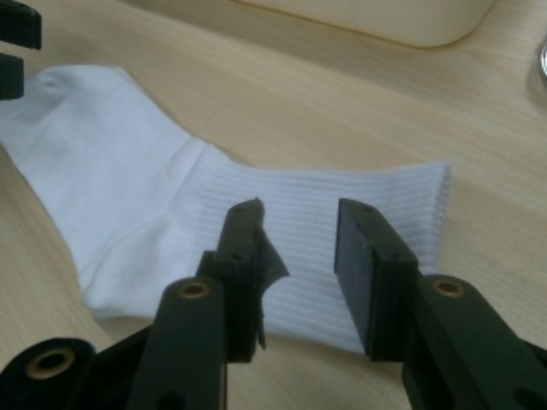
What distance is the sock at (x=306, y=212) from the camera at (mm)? 153 mm
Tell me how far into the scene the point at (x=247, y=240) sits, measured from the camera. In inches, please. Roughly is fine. 3 in
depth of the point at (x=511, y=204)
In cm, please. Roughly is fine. 15 cm
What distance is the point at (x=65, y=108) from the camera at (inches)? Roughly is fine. 9 in
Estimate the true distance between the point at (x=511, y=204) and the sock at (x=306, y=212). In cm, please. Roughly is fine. 8 cm
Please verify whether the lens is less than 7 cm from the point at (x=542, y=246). no
